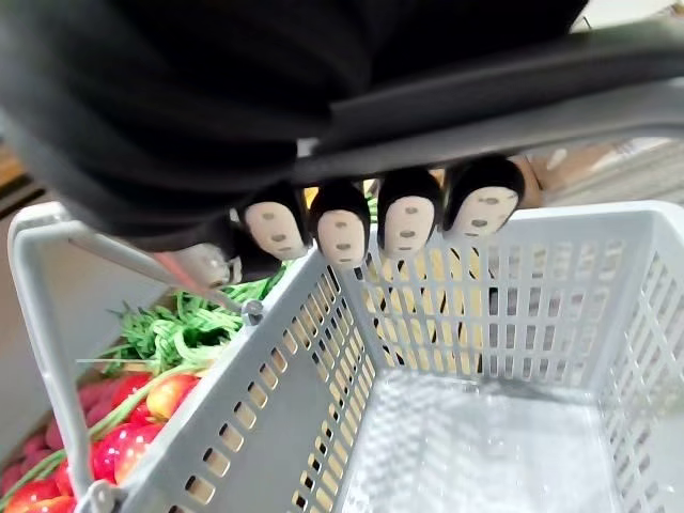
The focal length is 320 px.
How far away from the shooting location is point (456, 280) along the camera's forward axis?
0.963 feet

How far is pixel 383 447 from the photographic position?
324 mm

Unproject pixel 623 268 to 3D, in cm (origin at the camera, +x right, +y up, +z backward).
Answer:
(20.1, 0.0, -22.2)

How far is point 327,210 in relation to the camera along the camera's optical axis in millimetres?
80

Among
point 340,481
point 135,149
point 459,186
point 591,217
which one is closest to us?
point 135,149

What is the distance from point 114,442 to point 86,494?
43.7cm

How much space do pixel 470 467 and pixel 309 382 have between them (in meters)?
0.17

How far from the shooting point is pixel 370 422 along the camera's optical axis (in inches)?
13.60

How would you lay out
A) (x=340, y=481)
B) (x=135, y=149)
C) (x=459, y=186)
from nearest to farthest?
(x=135, y=149), (x=459, y=186), (x=340, y=481)

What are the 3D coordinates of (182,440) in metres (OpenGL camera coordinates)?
(-0.076, -0.087, -0.163)

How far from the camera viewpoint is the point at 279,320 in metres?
0.24

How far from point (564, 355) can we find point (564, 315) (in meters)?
0.05

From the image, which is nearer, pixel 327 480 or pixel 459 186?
pixel 459 186

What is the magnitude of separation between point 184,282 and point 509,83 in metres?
0.09

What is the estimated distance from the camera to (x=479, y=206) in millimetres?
80

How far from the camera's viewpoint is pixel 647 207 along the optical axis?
0.20 meters

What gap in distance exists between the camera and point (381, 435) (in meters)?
0.33

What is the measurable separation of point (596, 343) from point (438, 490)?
0.18 metres

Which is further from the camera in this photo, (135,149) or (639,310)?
(639,310)

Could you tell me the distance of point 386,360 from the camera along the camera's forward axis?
380 millimetres

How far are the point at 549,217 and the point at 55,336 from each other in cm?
28.3

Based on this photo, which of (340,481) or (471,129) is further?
(340,481)

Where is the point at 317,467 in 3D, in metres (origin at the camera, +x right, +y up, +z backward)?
(-0.013, -0.169, -0.274)
